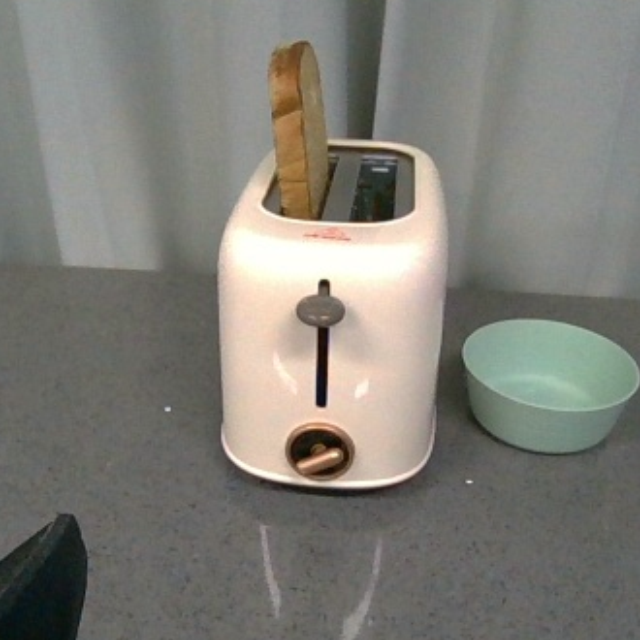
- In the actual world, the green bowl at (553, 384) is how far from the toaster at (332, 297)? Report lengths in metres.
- Roughly 0.261 metres
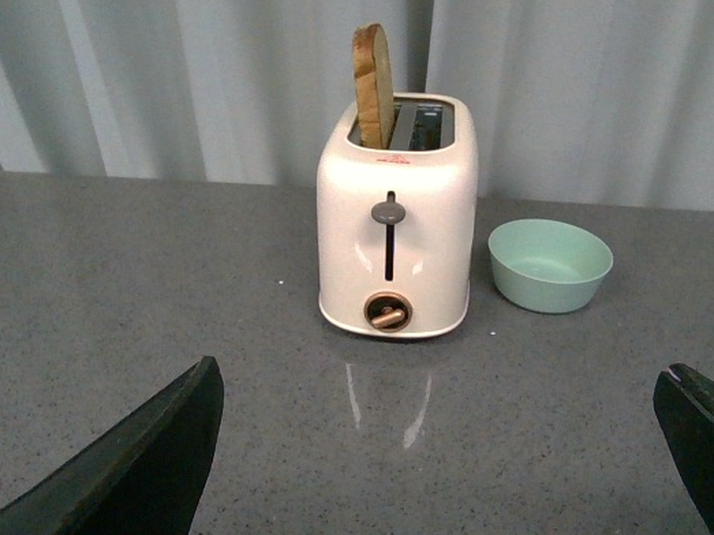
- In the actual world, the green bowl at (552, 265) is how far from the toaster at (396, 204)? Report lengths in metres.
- Roughly 0.260 metres
